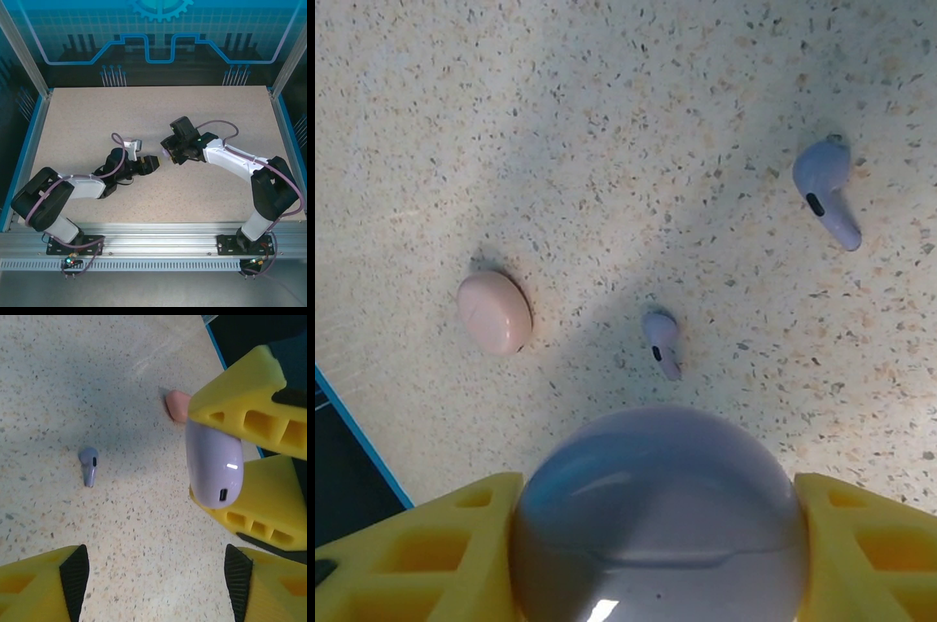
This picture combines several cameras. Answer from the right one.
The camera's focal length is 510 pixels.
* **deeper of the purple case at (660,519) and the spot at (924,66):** the spot at (924,66)
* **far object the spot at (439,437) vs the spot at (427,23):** the spot at (439,437)
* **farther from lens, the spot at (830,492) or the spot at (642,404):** the spot at (642,404)
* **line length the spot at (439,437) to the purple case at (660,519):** 41.8 cm
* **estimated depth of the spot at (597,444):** 7.7 cm
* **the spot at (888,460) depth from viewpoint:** 17.5 cm
